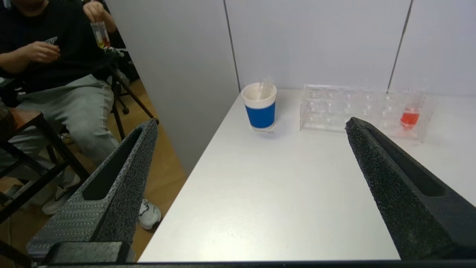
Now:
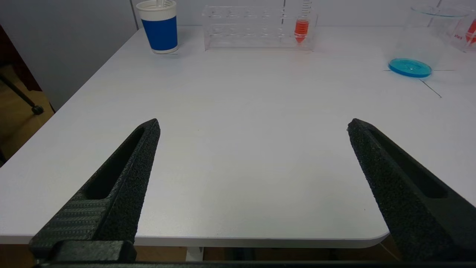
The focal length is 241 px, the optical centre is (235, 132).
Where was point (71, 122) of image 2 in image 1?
[186, 209]
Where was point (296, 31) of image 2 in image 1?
[403, 120]
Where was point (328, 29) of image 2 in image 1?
[449, 103]
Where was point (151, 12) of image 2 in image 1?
[253, 103]
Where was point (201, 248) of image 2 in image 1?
out of view
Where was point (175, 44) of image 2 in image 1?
[272, 122]
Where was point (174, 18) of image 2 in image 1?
[273, 104]
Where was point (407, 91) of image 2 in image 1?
out of view
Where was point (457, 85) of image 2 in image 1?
out of view
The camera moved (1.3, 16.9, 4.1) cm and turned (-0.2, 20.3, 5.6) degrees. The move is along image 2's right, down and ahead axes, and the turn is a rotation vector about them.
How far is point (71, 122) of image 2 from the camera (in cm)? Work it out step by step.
Match in image 1: (186, 209)
Lens distortion: small
Corrected for the turn = (186, 209) rotated by (0.2, -20.3, -5.6) degrees = (96, 229)
Shift in y = 229 − 122 = 107 px
Pixels from centre = 229 − 132 = 97 px
Depth = (focal length × move down − pixels from centre × move ahead) / shift = (241 × 16.9 − 97 × 4.1) / 107 = (4072.9 − 397.7) / 107 = 3675.2 / 107 = 34.3 cm
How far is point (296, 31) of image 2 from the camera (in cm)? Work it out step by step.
Match in image 1: (403, 120)
Lens distortion: small
Corrected for the turn = (403, 120) rotated by (0.2, -20.3, -5.6) degrees = (296, 111)
Shift in y = 111 − 31 = 80 px
Pixels from centre = 111 − 132 = -21 px
Depth = (focal length × move down − pixels from centre × move ahead) / shift = (241 × 16.9 − (-21) × 4.1) / 80 = (4072.9 − (-86.1)) / 80 = 4159 / 80 = 52.0 cm
